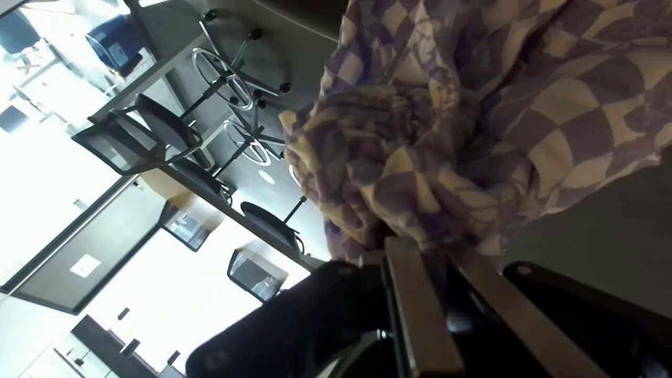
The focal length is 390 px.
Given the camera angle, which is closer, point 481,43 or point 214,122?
point 481,43

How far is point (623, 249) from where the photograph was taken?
2.070 m

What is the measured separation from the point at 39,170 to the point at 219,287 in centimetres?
221.8

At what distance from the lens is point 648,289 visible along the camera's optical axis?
2189 mm

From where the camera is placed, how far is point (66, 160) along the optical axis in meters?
3.811

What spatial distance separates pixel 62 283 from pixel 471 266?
15.296 ft

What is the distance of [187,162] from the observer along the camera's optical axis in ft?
8.501

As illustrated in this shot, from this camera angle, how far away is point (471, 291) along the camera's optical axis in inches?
4.51

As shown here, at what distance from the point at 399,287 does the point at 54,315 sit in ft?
16.467

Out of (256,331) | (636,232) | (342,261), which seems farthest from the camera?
(636,232)

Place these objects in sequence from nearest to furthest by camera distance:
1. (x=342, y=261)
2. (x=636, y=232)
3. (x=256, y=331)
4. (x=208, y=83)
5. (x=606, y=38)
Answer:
(x=256, y=331)
(x=342, y=261)
(x=606, y=38)
(x=636, y=232)
(x=208, y=83)

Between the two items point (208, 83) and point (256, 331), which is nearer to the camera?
point (256, 331)

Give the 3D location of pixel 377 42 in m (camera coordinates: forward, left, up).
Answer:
(0.188, -0.020, 0.073)

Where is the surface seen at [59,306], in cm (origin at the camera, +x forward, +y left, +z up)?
(387.1, 278.8, -115.9)

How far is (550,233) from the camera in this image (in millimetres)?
2315

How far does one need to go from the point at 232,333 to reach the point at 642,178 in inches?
83.11

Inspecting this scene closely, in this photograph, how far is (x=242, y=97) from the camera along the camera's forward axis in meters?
2.920

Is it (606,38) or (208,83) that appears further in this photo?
(208,83)

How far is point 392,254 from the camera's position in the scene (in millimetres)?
120

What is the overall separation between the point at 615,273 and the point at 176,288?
4326 mm

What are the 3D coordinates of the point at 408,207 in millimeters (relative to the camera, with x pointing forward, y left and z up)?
(138, -25, -6)

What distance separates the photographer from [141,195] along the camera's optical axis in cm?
410.4

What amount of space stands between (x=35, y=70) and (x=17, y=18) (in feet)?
2.082
